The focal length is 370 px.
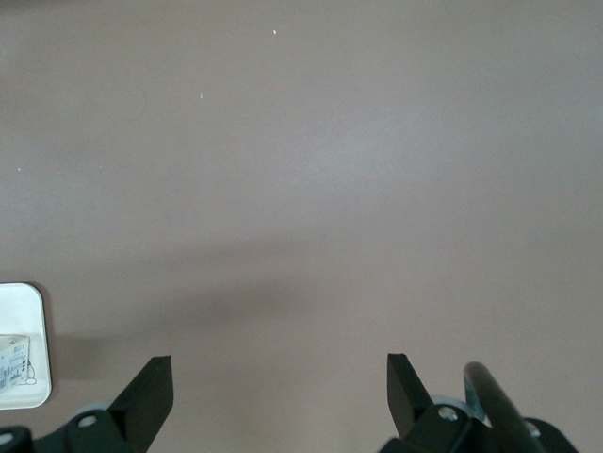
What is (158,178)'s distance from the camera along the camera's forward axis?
1.988 ft

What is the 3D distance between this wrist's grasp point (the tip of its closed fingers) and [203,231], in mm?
481

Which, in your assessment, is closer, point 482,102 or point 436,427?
point 436,427

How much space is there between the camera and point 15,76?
58.7cm

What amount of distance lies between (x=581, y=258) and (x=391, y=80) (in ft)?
1.475

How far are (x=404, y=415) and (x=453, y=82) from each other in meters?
0.599

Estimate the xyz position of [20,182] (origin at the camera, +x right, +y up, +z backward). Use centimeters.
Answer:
(-47.4, 7.6, -60.4)

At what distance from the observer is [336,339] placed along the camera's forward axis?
636 mm

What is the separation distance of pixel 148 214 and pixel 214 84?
0.793 feet

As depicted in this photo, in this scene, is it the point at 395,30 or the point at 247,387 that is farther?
the point at 247,387

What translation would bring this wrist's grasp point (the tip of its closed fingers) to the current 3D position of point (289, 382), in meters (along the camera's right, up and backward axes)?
(-0.014, -0.213, -0.479)

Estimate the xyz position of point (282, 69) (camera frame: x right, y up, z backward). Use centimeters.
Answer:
(-3.5, 25.7, -59.0)

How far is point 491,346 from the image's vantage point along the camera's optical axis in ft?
2.104

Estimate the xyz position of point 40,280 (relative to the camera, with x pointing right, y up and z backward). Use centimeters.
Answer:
(-45.1, -9.0, -62.0)

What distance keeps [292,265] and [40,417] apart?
1.721 ft

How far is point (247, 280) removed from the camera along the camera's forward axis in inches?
24.57

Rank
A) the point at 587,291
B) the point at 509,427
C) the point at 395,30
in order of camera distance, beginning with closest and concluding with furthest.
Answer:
the point at 509,427 < the point at 395,30 < the point at 587,291

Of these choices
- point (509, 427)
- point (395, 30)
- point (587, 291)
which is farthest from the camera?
point (587, 291)

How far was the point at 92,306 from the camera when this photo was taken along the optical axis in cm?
62.5

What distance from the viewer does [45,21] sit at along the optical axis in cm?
57.9

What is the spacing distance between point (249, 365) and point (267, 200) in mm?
291

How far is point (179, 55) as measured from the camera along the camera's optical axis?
587mm

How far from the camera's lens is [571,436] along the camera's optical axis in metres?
0.660

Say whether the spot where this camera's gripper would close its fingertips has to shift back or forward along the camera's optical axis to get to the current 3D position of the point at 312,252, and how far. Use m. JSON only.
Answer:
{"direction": "forward", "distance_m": 0.457}

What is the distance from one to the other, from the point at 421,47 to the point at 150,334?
26.16 inches

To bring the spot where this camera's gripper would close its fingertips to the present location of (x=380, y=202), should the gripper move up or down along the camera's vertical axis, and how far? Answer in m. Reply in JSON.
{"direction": "up", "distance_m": 0.103}

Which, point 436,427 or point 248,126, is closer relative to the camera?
point 436,427
